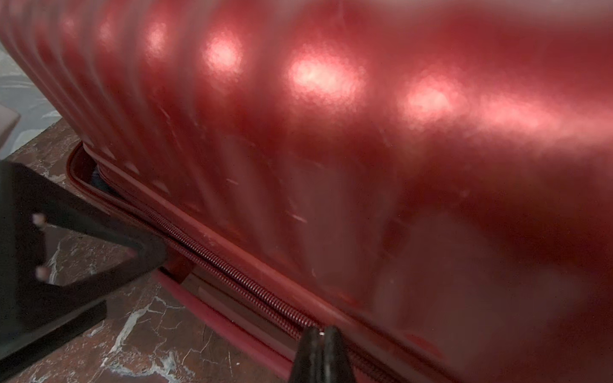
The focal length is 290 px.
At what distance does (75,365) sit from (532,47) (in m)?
0.375

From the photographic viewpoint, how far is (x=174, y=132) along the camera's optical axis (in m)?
0.098

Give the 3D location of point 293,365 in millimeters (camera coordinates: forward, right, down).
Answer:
(78, -3, 42)

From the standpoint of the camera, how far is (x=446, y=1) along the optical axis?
0.051m

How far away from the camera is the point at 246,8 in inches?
2.66

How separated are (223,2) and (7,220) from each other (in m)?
0.111

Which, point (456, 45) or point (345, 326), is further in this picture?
point (345, 326)

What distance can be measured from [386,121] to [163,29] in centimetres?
6.8

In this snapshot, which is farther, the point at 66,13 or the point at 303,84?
the point at 66,13

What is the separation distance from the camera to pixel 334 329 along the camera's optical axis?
9.1cm

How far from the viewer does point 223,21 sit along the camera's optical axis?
0.070 meters

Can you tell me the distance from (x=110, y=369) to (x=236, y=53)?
0.309 metres

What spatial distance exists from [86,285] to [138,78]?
8.8 centimetres

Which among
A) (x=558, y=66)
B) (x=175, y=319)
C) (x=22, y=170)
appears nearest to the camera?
(x=558, y=66)

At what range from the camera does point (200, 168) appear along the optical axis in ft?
0.340

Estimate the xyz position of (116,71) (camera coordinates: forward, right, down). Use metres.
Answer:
(0.097, -0.064, -0.038)

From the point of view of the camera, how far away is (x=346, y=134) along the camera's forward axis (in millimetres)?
59

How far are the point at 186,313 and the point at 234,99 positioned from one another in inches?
10.59

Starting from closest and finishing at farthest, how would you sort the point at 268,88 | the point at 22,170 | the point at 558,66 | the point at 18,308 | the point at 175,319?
the point at 558,66, the point at 268,88, the point at 18,308, the point at 22,170, the point at 175,319

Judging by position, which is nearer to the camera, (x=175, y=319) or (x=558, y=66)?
(x=558, y=66)

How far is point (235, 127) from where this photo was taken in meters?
0.076

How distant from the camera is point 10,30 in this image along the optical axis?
0.464 feet

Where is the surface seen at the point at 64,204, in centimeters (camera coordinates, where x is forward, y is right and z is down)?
(13.7, -11.0, 0.5)
